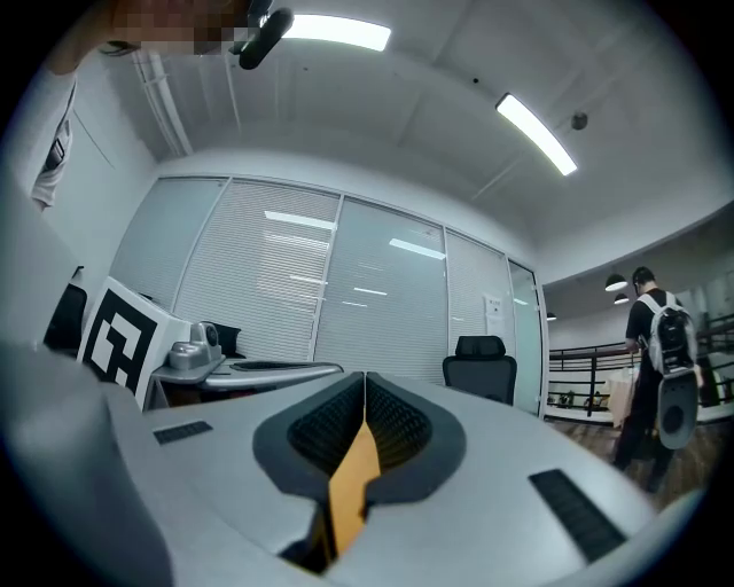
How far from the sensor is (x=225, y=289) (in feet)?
3.244

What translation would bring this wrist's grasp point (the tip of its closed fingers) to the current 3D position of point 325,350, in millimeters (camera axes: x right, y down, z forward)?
(-289, 354, 986)

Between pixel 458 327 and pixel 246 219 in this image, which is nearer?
pixel 246 219

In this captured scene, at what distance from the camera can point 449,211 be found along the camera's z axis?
1.843 m

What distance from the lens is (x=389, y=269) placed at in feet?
4.567

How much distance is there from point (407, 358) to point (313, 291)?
33.37 inches

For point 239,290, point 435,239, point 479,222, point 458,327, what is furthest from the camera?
point 479,222

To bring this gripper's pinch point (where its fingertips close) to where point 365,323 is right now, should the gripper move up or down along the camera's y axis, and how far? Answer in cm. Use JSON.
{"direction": "down", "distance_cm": 19.6}

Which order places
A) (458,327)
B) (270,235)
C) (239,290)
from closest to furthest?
(239,290) < (270,235) < (458,327)

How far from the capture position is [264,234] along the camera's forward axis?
1.169 metres

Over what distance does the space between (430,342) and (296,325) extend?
1027 millimetres

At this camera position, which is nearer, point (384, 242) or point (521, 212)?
point (384, 242)

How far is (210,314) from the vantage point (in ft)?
3.000

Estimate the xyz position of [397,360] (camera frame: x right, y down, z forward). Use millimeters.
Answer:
(203, 527, 1211)

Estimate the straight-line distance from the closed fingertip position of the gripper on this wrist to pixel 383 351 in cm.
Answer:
117.0

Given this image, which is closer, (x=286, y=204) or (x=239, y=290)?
(x=239, y=290)

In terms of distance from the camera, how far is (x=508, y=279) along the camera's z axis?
187.1cm

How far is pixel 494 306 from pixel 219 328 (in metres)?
2.414

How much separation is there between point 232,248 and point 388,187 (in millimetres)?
1548

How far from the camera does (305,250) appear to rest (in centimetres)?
123.5

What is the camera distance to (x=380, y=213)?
152.9cm

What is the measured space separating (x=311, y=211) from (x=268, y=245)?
45.6 cm

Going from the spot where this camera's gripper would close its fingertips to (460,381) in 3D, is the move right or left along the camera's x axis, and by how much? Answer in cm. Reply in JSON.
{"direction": "right", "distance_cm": 61.0}

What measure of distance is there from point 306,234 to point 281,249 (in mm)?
227

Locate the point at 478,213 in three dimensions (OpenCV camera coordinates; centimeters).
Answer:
(150.2, -103.9, 204.4)

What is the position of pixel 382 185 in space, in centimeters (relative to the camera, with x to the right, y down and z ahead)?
(13.2, -108.3, 163.9)

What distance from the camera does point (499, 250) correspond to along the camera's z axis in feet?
6.318
